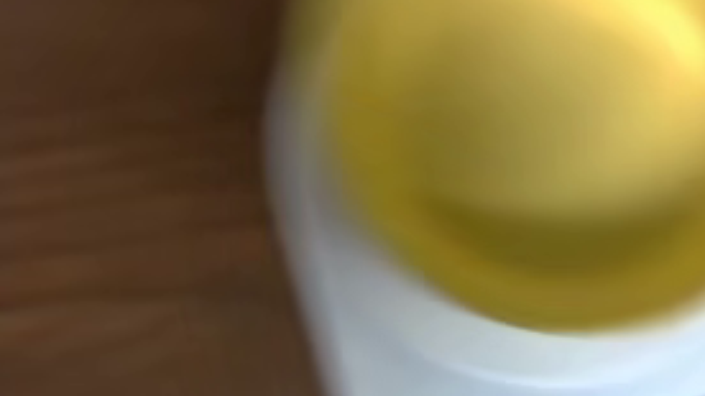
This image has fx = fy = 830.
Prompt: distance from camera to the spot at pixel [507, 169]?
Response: 21.7 cm

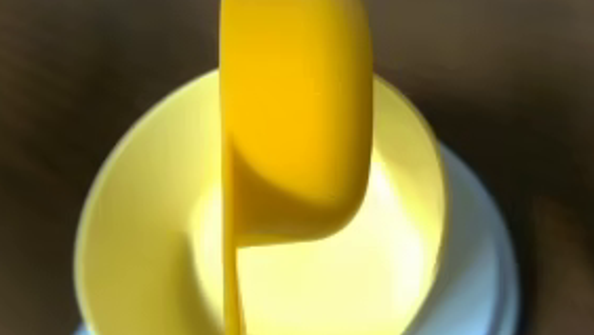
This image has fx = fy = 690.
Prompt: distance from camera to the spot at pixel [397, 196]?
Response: 23.1 cm

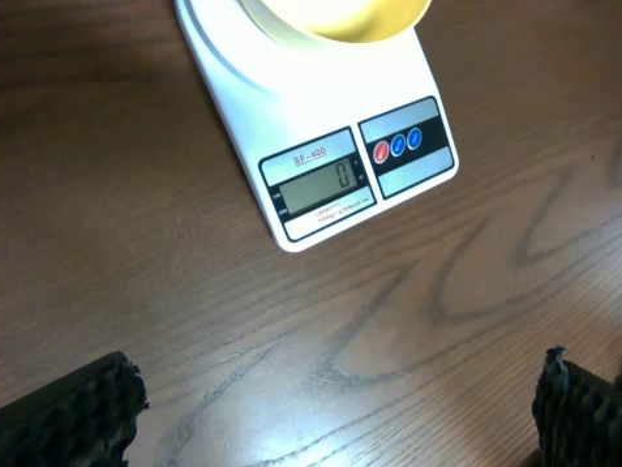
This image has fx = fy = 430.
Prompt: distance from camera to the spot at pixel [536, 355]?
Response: 34.6 cm

